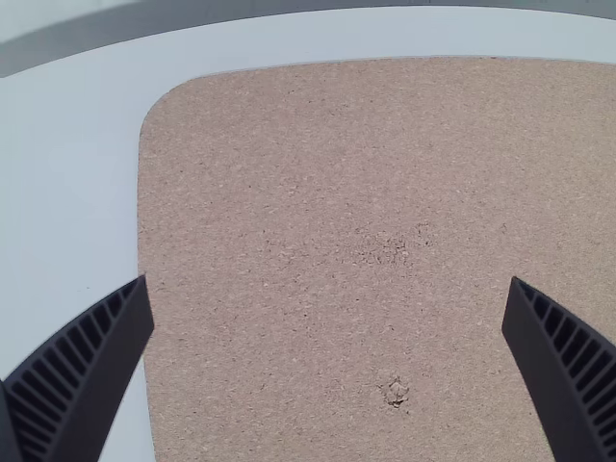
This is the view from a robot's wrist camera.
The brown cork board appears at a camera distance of 26.1 centimetres.
